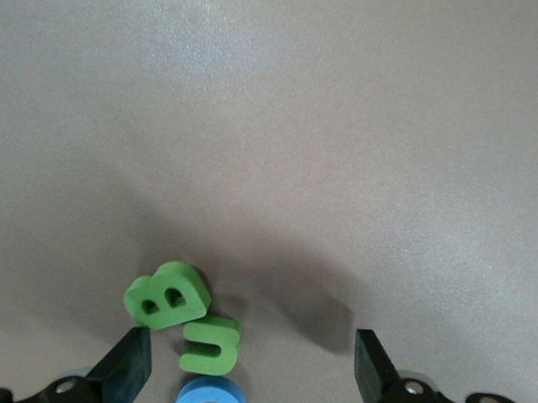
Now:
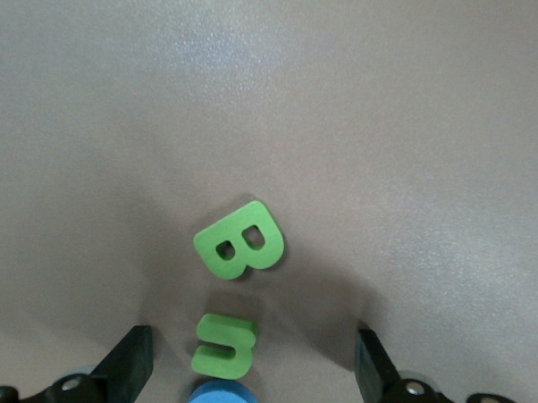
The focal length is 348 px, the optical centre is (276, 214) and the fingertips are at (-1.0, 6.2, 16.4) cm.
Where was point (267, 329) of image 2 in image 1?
[251, 325]
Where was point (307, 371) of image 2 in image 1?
[290, 364]
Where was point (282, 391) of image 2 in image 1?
[267, 384]
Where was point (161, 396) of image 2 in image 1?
[151, 393]
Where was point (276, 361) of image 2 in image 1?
[260, 356]
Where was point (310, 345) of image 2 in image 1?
[293, 339]
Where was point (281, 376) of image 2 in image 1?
[265, 370]
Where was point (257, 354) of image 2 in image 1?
[242, 350]
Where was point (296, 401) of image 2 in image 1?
[280, 393]
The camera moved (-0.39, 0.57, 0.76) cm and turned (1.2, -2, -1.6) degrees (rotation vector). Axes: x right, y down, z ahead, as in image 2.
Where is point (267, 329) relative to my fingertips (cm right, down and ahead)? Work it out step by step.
Match in image 1: (251, 325)
Lens distortion: small
Corrected for the turn = (251, 325) rotated by (-1.2, 2, 1.6) degrees = (260, 332)
Shift in x = 260 - 267 = -7 px, too small to triangulate
Depth ≈ 14.4 cm
Right of the camera = (x - centre x) * depth / focal length = (267 - 276) * 14.4 / 348 = -0.4 cm
Down from the camera = (y - centre y) * depth / focal length = (329 - 214) * 14.4 / 348 = 4.8 cm
Offset = (right, down, depth) - fingertips = (-0.4, 4.8, 14.4) - (-1.0, 6.2, 16.4) = (0.6, -1.4, -2.0) cm
Between the fingers? maybe
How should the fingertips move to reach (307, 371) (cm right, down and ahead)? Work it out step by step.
Match in image 1: (290, 364)
Lens distortion: small
Corrected for the turn = (290, 364) rotated by (-1.2, 2, 1.6) degrees = (298, 374)
Shift in x = 298 - 307 = -9 px, too small to triangulate
Depth ≈ 14.6 cm
Right of the camera = (x - centre x) * depth / focal length = (307 - 276) * 14.6 / 348 = 1.3 cm
Down from the camera = (y - centre y) * depth / focal length = (371 - 214) * 14.6 / 348 = 6.6 cm
Offset = (right, down, depth) - fingertips = (1.3, 6.6, 14.6) - (-1.0, 6.2, 16.4) = (2.3, 0.4, -1.8) cm
Between the fingers? maybe
